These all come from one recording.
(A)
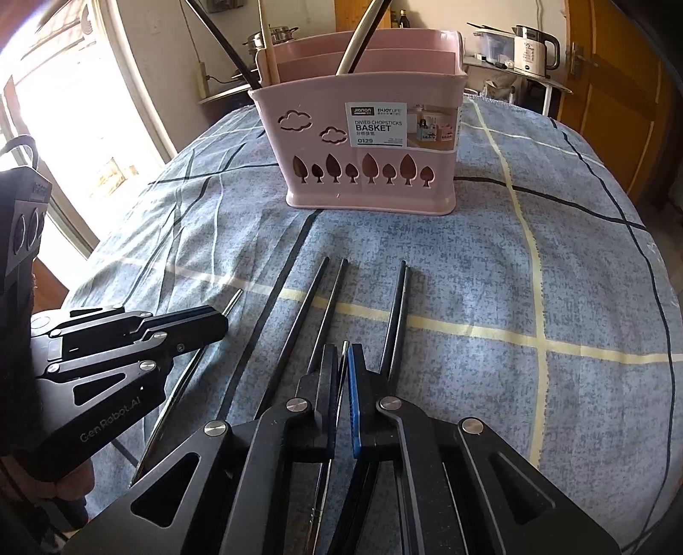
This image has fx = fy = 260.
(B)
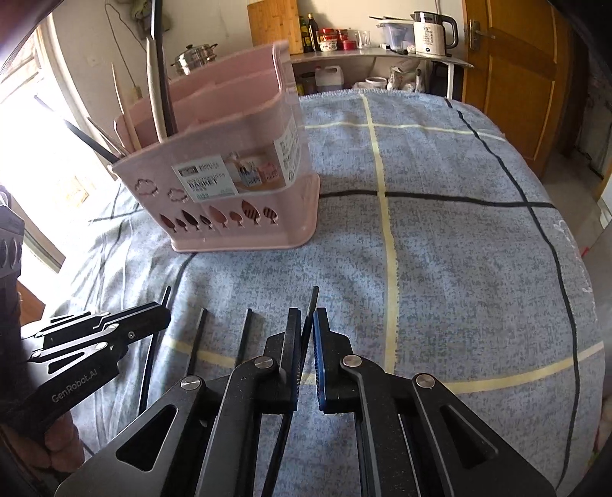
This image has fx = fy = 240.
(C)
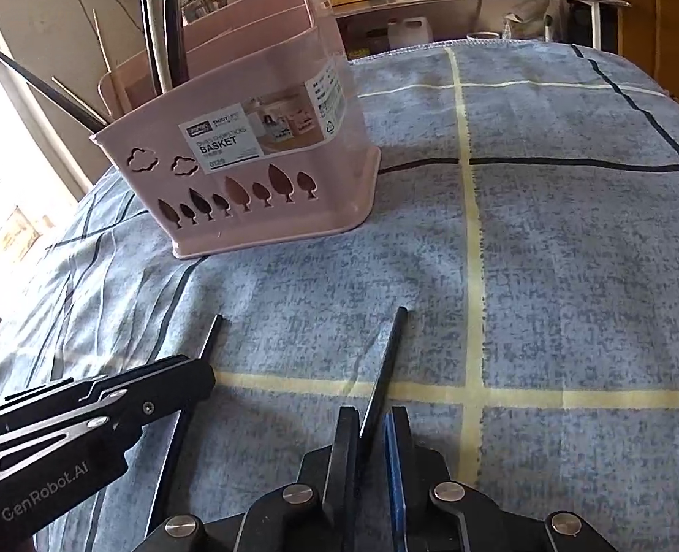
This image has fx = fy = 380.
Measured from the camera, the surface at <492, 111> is 10 in away.
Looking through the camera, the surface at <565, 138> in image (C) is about 8 in away.
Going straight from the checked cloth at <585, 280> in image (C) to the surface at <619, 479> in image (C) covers 3 in.
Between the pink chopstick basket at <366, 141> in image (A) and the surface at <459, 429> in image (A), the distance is 7 in.
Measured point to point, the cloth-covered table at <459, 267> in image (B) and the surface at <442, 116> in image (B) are 11 in apart.
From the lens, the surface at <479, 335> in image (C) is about 5 in away.
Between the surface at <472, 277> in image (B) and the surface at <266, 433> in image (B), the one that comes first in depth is the surface at <266, 433> in image (B).
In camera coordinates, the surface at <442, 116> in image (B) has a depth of 11 in.
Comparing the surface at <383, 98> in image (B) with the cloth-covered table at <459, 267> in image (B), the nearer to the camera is the cloth-covered table at <459, 267> in image (B).
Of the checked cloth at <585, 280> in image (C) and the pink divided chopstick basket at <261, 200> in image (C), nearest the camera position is the checked cloth.
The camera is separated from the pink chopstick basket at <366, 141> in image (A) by 6 in.
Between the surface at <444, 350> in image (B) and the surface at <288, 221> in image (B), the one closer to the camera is the surface at <444, 350> in image (B).
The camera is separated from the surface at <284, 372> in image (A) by 5 in.
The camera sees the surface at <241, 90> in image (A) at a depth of 39 in.
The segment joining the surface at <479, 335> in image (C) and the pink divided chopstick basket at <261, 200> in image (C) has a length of 6 in.
